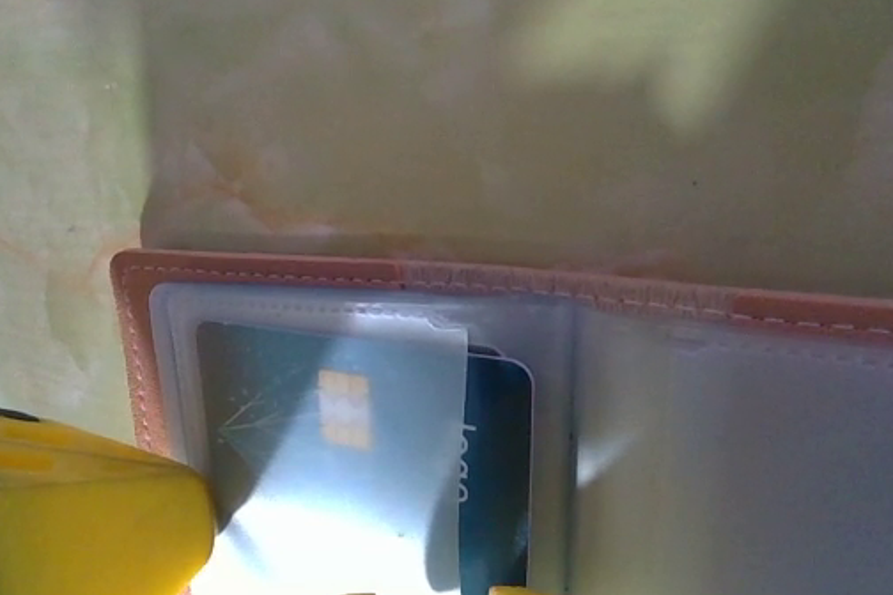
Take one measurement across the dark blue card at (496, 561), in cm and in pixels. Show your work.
Physical size ~ 1.0 cm
Opposite edges: (459, 561), (527, 562)
Size in pixels = sqrt((527 - 459)**2 + (562 - 561)**2) = 68 px
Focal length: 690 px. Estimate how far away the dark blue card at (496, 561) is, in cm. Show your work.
Depth = focal length * physical size / size in pixels = 690 * 1.0 / 68 = 10.1 cm
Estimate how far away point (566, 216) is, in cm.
8.5
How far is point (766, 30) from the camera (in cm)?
7.0
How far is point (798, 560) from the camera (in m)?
0.082
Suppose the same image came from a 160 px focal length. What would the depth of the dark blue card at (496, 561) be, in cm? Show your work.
Depth = focal length * physical size / size in pixels = 160 * 1.0 / 68 = 2.4 cm
